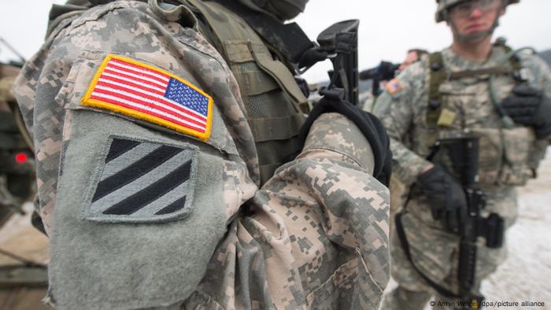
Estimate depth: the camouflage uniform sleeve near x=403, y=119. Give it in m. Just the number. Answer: 1.41
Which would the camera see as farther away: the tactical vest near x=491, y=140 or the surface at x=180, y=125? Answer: tactical vest near x=491, y=140
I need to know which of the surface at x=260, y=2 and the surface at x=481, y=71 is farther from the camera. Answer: surface at x=481, y=71
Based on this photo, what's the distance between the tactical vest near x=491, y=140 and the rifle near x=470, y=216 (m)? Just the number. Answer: 0.29
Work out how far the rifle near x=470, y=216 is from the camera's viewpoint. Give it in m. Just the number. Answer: 1.31
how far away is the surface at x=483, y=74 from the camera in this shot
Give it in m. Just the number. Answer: 1.33
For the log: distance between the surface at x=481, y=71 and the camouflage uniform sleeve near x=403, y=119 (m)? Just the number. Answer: 0.33
